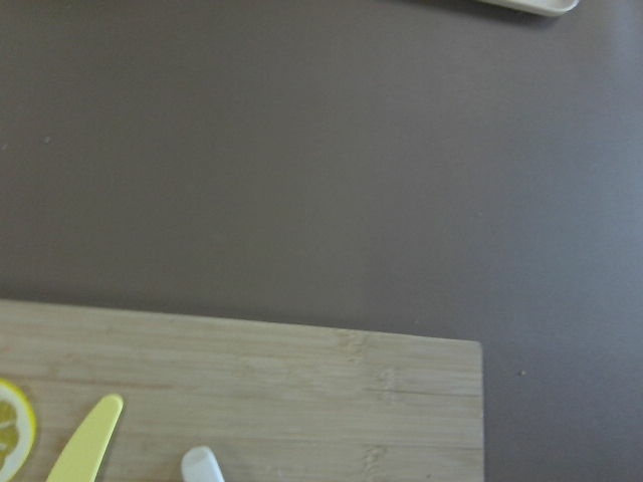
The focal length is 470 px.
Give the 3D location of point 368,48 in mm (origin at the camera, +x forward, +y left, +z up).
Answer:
(339, -33, 141)

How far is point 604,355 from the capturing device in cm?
32.9

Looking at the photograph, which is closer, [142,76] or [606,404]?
[142,76]

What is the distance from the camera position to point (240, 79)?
30.9 centimetres

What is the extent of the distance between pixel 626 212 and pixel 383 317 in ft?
0.726

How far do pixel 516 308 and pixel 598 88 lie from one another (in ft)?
0.679

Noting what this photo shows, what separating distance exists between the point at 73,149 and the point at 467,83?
0.275m

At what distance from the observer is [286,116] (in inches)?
12.24

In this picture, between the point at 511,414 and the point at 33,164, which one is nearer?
the point at 33,164

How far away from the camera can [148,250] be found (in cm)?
27.1

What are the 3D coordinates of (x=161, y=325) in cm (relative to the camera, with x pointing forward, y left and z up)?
(25.1, 8.6, -4.4)

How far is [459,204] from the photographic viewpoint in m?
0.328

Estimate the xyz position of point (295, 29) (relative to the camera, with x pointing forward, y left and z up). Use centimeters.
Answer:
(32.8, 1.8, 15.0)

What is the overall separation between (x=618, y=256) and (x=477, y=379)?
15.9 centimetres

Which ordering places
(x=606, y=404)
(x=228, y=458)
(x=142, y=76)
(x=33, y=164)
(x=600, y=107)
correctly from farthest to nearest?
1. (x=600, y=107)
2. (x=606, y=404)
3. (x=142, y=76)
4. (x=33, y=164)
5. (x=228, y=458)

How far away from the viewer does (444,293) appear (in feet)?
1.017

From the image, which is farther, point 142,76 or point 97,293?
point 142,76

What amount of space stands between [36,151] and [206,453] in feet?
0.637

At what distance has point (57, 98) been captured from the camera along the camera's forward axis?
278mm

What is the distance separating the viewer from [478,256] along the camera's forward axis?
0.322 metres

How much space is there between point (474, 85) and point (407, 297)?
0.174 metres

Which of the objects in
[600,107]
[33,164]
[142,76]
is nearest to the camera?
[33,164]

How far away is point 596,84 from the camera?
0.385 metres
